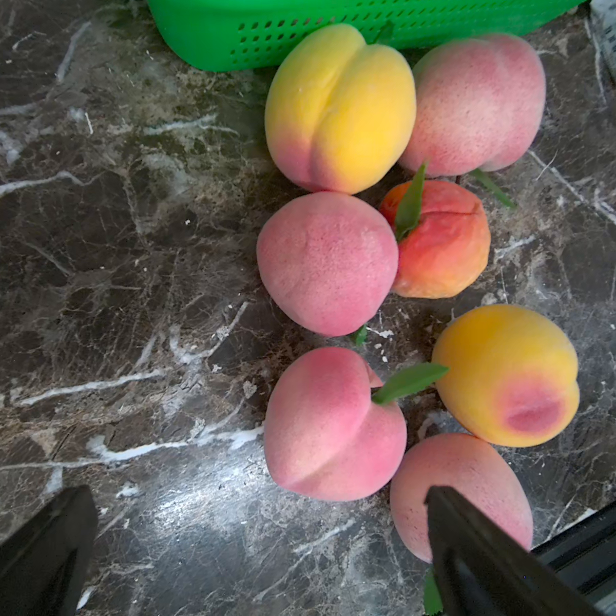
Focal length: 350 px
In the camera's view, which direction should the gripper travel to reach the leaf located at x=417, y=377, left or right?
right

Splitting the photo down the middle, which half would be wrong to throw away if the peach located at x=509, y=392 is needed, left or right?
right

Would the peach appear on the right or left if this photo were shown unmirrored?
right

Say the leaf is blown leftward. Does it drift toward the middle or the edge of the image?
the middle

